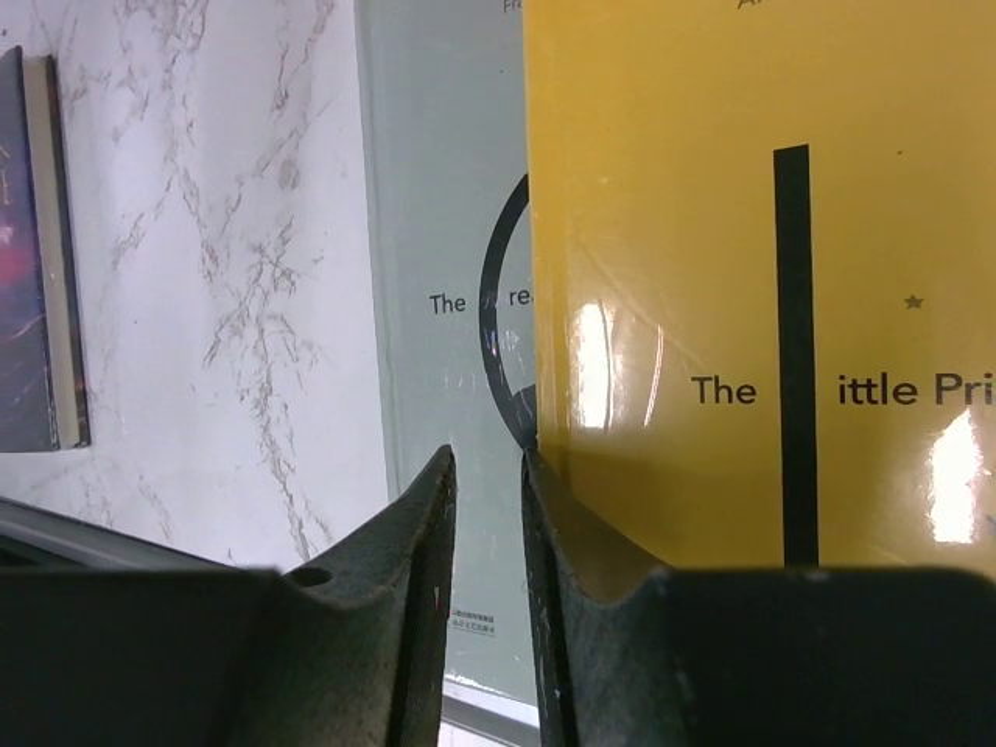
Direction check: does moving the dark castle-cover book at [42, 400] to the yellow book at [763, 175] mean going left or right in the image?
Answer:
right
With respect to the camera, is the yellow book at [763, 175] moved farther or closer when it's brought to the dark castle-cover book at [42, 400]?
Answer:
farther
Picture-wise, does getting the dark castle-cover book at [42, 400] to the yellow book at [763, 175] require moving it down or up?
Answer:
up
